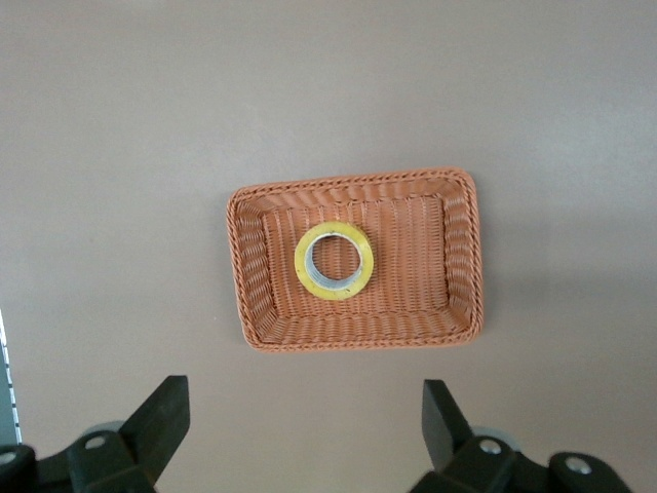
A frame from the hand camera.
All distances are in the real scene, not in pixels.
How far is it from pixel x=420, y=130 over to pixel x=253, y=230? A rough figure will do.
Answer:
11 inches
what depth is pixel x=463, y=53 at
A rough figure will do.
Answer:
22 inches
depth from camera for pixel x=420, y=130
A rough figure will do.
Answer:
23 inches
